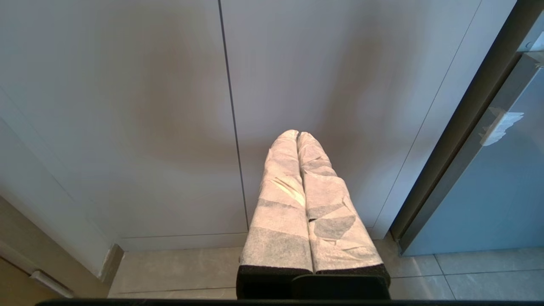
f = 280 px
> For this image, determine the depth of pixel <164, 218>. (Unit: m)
0.934 m.
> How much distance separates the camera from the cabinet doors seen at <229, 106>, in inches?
24.6 in.
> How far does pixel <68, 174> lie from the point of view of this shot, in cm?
73.3 cm.
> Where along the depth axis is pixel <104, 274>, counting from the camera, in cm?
97.6 cm.
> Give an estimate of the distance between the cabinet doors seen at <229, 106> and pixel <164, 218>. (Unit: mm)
522 mm.
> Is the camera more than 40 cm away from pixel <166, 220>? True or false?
True.
